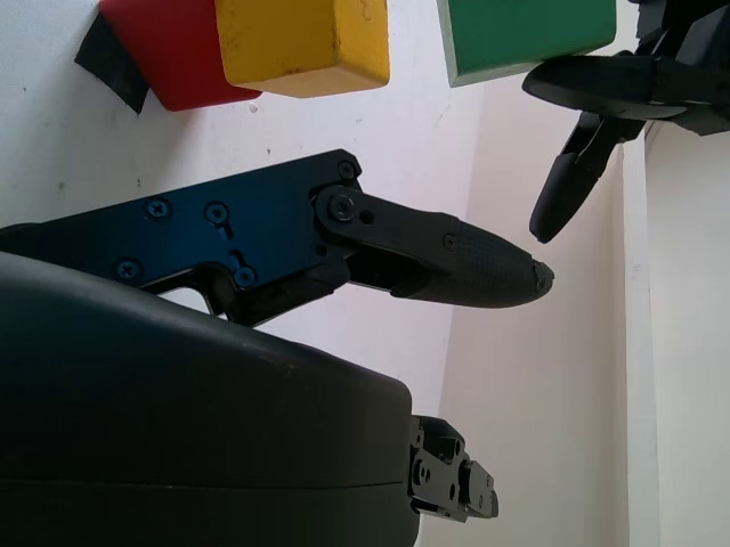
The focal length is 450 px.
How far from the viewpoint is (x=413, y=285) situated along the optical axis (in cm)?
10.3

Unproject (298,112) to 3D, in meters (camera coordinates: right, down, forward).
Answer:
(-0.048, -0.103, 0.283)

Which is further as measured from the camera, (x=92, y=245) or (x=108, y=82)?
(x=108, y=82)

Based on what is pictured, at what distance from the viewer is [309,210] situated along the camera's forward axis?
0.090 metres

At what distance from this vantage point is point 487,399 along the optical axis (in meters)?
0.538

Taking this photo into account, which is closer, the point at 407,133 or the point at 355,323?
the point at 355,323

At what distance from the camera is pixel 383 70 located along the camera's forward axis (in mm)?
171

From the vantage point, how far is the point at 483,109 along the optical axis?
28.06 inches

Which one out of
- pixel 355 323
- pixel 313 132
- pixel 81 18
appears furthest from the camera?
pixel 355 323

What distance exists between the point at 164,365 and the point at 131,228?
0.030m

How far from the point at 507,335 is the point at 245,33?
0.484 m

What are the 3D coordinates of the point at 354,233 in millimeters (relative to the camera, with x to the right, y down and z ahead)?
(-4, -8, 91)

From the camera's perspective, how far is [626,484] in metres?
0.370

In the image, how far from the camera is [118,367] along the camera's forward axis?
2.13 inches

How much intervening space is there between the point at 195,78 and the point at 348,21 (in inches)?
2.68

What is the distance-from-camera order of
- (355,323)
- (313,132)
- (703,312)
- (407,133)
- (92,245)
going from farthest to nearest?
(703,312), (407,133), (355,323), (313,132), (92,245)

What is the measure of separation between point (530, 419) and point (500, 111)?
0.463 m

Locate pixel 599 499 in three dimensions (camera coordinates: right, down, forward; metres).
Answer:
(0.232, 0.233, 0.459)

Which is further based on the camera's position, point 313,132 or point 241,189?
point 313,132

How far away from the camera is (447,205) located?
58.0 cm

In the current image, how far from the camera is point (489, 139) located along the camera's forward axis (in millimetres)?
686

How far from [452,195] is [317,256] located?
0.529 metres

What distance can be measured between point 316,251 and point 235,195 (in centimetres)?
1.9
